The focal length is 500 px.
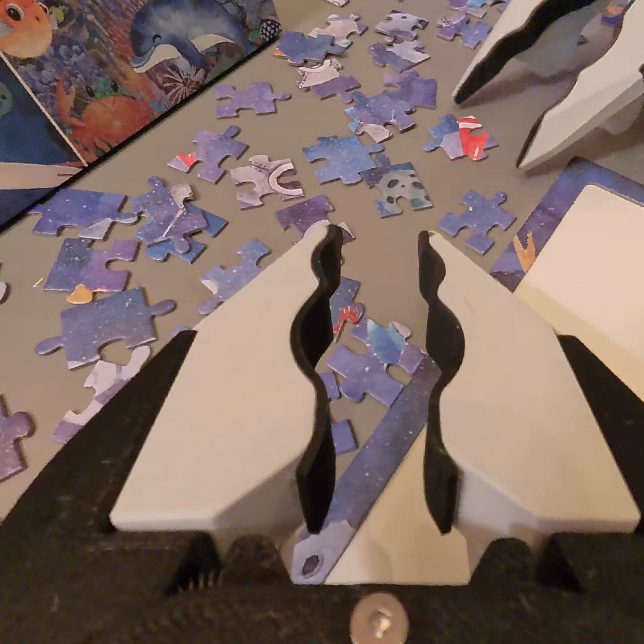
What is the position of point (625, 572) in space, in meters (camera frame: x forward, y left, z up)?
(0.056, -0.036, -0.029)

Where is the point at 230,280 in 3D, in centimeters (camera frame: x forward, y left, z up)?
(21.8, 3.6, 1.9)

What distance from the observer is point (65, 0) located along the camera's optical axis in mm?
222

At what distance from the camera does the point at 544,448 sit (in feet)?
0.232

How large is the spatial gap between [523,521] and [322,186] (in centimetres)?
20.6

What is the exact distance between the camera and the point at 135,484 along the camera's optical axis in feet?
0.242

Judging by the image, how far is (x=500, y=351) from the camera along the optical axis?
8.8cm

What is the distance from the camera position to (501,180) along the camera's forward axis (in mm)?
242

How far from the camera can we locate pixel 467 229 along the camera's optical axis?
0.746ft

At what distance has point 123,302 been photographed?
214mm

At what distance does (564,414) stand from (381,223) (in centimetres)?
16.9

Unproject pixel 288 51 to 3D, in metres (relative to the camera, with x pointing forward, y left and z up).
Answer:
(0.297, 0.018, 0.167)

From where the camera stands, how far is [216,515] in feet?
0.224

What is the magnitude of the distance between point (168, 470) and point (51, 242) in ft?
0.629

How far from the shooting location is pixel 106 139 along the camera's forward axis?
0.828 ft
